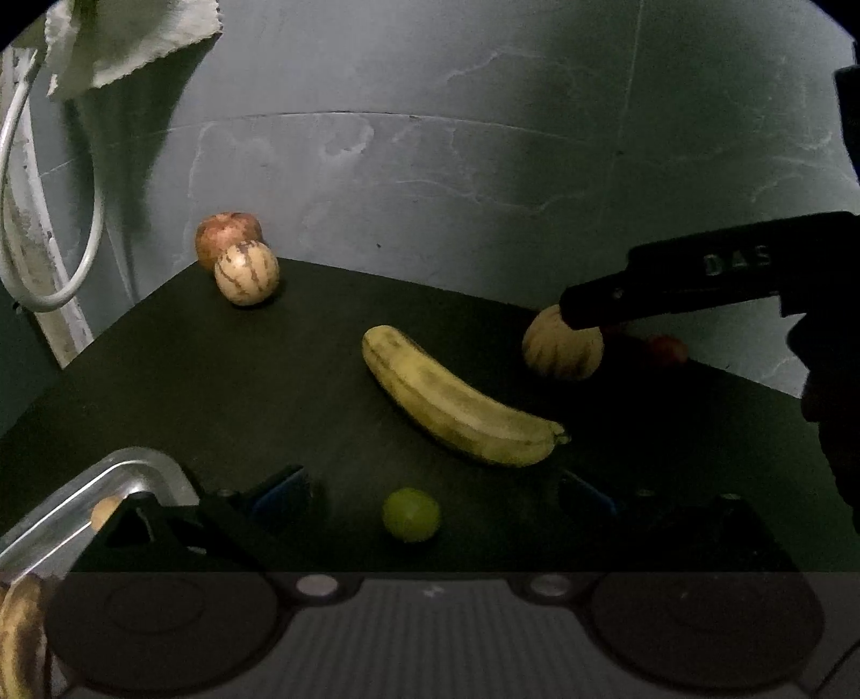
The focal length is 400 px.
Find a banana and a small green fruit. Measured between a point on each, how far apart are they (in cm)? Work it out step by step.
Banana: pixel (457, 401), depth: about 19.7 cm
Small green fruit: pixel (411, 514), depth: about 16.1 cm
Gap across the image: about 5.0 cm
Depth gap = 19.7 - 16.1 = 3.6 cm
Distance = sqrt(gap across the image^2 + depth gap^2) = sqrt(5.0^2 + 3.6^2) = 6.2 cm
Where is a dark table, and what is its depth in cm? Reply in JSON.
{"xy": [188, 387], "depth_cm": 22.9}
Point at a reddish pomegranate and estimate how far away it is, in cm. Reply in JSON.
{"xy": [229, 237], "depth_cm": 29.6}
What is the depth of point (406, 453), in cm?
21.2
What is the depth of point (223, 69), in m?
0.246
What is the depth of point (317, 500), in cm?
18.5
